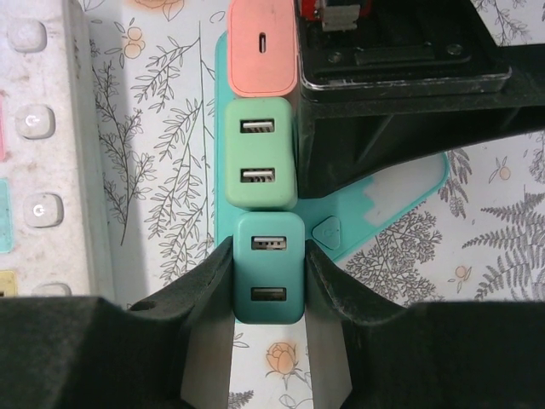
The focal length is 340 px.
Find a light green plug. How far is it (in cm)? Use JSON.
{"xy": [260, 153], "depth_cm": 11.9}
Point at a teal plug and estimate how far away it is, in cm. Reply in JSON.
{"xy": [269, 268], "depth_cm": 11.8}
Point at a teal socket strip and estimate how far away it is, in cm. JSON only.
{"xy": [383, 192], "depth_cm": 21.1}
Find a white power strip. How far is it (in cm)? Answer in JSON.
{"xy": [43, 145], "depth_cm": 15.6}
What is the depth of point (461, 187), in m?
0.219
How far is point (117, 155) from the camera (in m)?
0.189
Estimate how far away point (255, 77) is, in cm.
12.4
